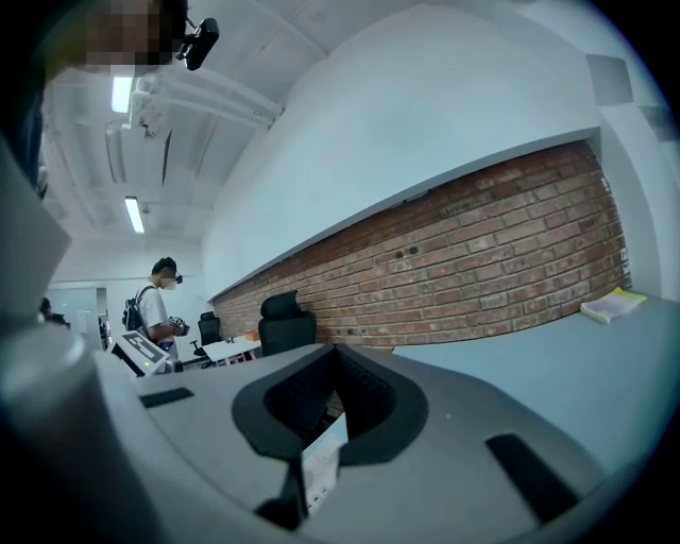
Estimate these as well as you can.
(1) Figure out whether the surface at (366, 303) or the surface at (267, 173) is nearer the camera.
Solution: I'd say the surface at (366, 303).
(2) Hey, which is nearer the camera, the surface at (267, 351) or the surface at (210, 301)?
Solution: The surface at (267, 351) sits closer.
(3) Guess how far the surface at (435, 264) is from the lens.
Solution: Roughly 63.0 centimeters from the viewpoint.
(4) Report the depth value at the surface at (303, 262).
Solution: It's roughly 113.5 centimeters from the lens.
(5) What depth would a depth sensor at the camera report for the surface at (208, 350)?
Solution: That's 127.9 centimeters.
